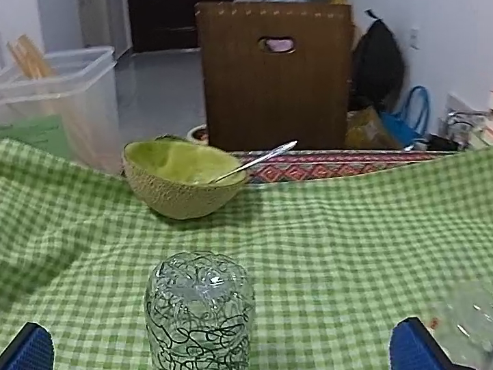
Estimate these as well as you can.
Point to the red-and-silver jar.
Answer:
red-and-silver jar not visible
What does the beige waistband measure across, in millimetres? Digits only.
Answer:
not in this picture
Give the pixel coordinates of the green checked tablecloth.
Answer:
column 327, row 241
